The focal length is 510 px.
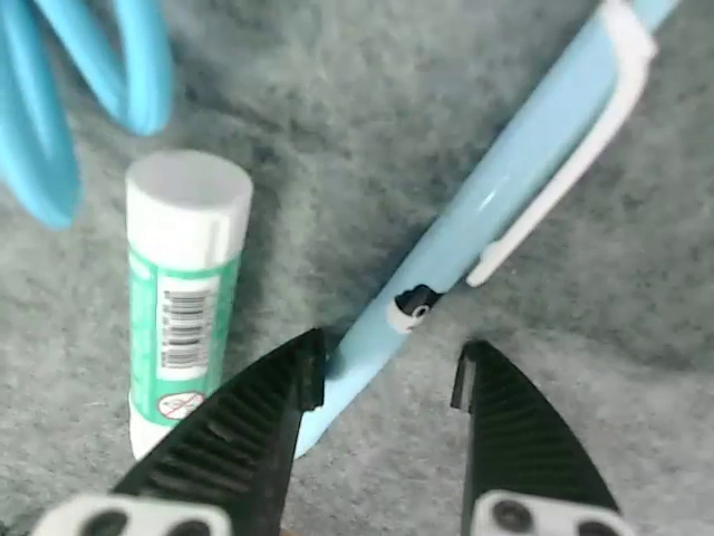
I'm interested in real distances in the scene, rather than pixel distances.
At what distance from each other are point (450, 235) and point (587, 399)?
0.063 meters

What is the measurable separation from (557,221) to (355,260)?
4.2 centimetres

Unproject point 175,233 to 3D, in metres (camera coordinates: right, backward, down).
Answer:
(-0.032, -0.093, -0.005)

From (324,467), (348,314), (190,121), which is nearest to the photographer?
(190,121)

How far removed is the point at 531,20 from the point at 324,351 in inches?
3.34

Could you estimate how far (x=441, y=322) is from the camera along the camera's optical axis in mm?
120

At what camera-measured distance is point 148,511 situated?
72 mm

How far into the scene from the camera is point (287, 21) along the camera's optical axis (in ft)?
0.272

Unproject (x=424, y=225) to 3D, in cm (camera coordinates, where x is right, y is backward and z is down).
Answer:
(1.5, -10.5, -0.8)

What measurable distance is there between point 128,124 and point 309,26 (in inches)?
1.45

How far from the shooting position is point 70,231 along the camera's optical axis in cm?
11.3

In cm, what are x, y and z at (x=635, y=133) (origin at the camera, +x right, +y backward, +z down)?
(4.9, -8.7, -2.2)

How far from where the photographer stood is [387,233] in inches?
4.23

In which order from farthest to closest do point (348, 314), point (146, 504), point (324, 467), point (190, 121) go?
point (324, 467)
point (348, 314)
point (190, 121)
point (146, 504)

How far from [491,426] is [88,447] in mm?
136

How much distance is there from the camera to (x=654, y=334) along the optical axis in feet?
0.372

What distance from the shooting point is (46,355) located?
0.139m

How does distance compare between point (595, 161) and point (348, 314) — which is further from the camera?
point (348, 314)

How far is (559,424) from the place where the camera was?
96 millimetres

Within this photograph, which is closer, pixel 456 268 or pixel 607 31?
pixel 607 31

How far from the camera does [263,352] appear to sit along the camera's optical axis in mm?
135

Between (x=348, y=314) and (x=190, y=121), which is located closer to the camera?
(x=190, y=121)
